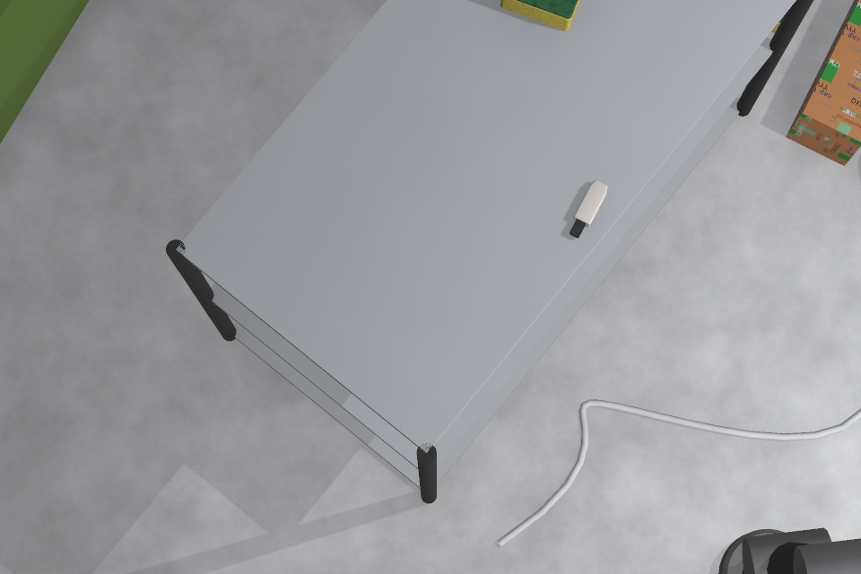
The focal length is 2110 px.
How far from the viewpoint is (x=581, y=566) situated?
1.97 meters

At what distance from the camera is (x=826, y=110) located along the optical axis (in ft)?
6.38

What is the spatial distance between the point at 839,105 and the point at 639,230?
0.22m

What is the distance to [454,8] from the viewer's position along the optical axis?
1624mm

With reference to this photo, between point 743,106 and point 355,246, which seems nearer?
point 355,246

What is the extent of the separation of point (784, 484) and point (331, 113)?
25.00 inches

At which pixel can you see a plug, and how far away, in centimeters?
(588, 207), 158.5 centimeters

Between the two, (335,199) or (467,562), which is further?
(467,562)

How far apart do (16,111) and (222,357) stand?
0.31m

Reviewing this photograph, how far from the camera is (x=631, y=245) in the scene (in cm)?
201.6

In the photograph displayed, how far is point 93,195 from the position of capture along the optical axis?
6.659 ft

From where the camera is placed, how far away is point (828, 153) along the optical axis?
79.53 inches

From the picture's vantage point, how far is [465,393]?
5.158 feet

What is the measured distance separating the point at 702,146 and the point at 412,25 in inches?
19.40

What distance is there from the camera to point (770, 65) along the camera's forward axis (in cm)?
186.7

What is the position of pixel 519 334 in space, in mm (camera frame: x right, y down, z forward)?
(67, 35, 1580)

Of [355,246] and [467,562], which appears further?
[467,562]

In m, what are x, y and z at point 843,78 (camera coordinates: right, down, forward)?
(0.381, -0.192, 1.951)
